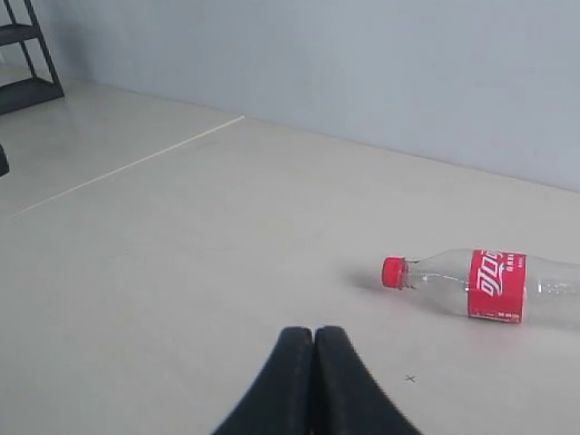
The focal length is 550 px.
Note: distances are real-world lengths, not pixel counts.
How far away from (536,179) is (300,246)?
329 millimetres

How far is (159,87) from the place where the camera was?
1.312 m

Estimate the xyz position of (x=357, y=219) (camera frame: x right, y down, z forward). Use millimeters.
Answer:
(88, 3, 704)

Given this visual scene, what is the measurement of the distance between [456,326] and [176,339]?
27.2 centimetres

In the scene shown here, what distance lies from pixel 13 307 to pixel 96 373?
180 millimetres

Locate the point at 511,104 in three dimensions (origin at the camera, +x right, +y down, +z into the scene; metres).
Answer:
(0.283, -0.145, 0.695)

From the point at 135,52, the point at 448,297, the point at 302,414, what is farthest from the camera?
the point at 135,52

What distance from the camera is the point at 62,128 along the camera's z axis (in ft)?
3.976

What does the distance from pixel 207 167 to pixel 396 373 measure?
54.9cm

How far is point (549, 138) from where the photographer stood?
68.1cm

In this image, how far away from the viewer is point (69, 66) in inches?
63.71

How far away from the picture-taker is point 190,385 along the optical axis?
49.4 cm

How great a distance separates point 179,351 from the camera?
53.6 cm

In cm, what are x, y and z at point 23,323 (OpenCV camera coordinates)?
(-28.8, 11.5, 61.1)

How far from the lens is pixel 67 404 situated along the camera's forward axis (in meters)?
0.498

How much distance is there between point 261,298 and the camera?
0.588 meters

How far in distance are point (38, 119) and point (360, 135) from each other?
2.627ft

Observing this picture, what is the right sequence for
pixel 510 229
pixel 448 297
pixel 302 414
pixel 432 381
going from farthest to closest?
pixel 510 229
pixel 448 297
pixel 432 381
pixel 302 414

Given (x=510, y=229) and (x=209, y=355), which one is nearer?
(x=209, y=355)

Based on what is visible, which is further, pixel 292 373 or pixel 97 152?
pixel 97 152

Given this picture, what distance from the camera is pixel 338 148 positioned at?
2.987ft

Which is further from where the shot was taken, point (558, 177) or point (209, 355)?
point (558, 177)

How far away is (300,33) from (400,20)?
0.663ft
